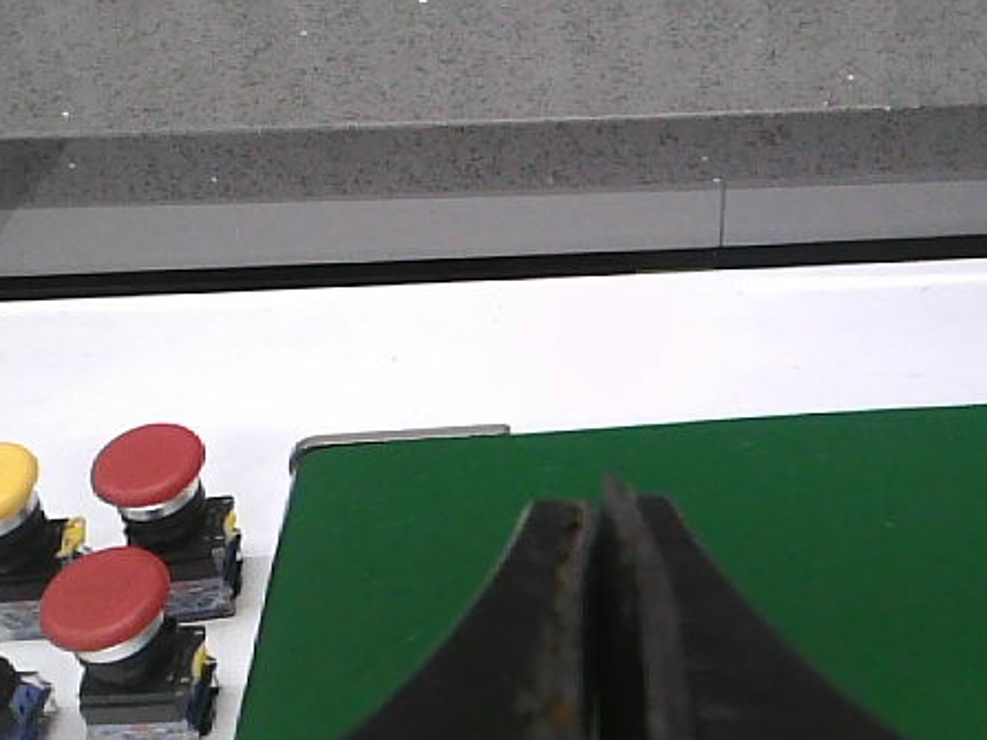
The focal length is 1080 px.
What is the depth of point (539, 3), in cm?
63.7
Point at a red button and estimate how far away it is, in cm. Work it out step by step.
Position in the image: (151, 462)
Opposite edges: (93, 466), (202, 466)
Apparent span = 202 - 93 = 109 px
Real span ≈ 3.7 cm
Depth = focal length · real span / apparent span = 1080 · 3.7 / 109 = 36.7 cm
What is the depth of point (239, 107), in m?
0.541
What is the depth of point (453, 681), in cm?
7.8
